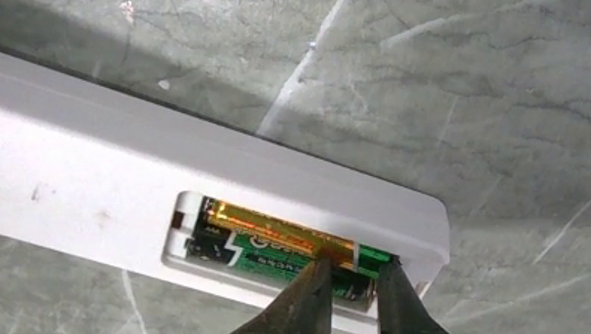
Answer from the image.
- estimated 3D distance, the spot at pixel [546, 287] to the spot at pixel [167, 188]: 10.1 centimeters
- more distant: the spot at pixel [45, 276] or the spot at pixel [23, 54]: the spot at pixel [45, 276]
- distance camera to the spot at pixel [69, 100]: 14.0 centimeters
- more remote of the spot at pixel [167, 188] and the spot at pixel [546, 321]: the spot at pixel [546, 321]
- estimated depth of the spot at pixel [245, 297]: 15.7 centimeters
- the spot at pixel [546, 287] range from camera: 16.5 centimeters
